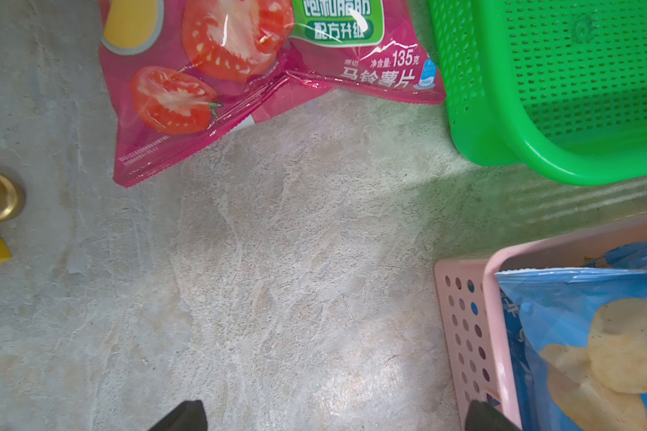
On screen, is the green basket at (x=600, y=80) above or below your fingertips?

above

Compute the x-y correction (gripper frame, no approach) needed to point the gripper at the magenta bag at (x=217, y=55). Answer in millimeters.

left 58 millimeters, up 104 millimeters

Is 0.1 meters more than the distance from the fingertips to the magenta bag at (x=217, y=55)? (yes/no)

no

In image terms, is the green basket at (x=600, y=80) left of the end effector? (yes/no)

no

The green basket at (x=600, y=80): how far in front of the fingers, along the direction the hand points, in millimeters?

254 millimeters

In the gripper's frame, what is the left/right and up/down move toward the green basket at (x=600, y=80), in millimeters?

right 256 millimeters, up 101 millimeters

